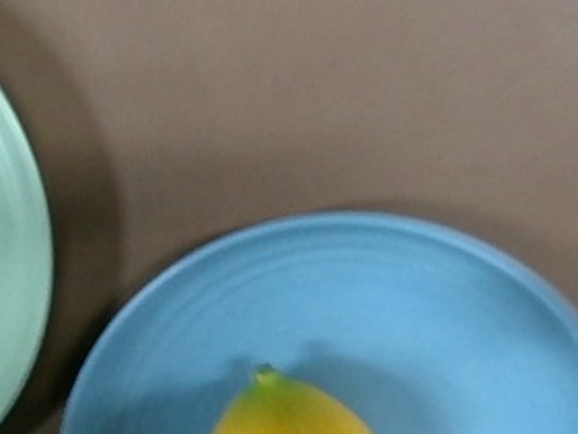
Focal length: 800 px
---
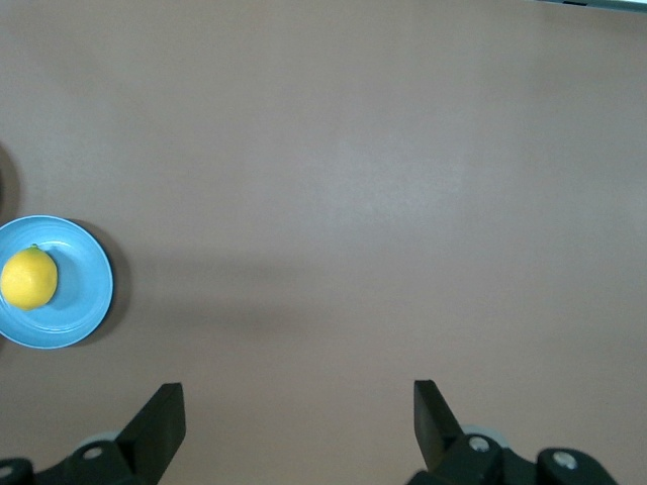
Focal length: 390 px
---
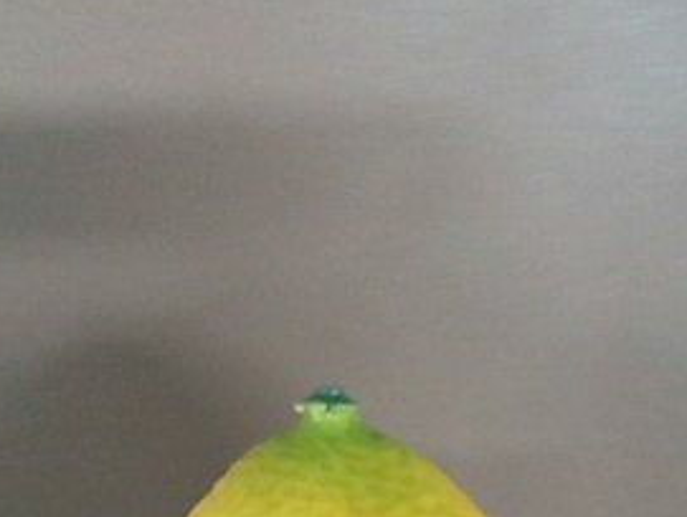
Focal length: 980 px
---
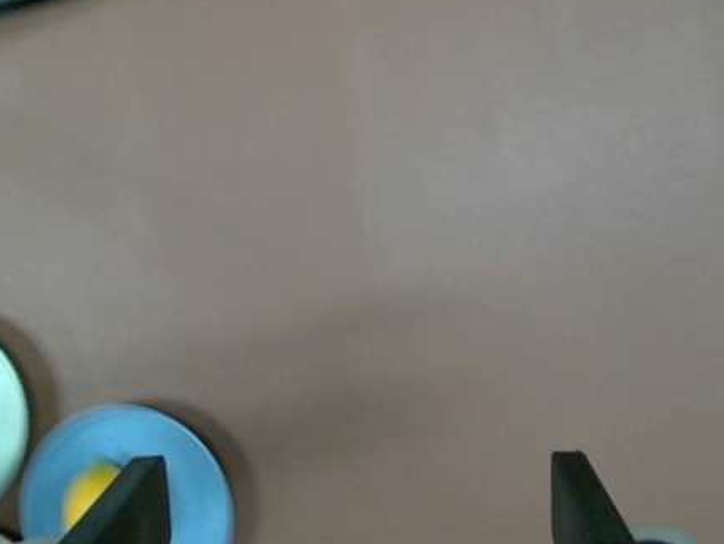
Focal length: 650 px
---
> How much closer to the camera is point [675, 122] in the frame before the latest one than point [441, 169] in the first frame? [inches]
1.5 in
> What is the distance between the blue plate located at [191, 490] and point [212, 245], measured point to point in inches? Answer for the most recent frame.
9.3 in
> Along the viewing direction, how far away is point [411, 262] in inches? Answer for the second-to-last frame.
9.9 in
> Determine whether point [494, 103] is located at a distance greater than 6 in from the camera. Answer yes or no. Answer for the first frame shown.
yes
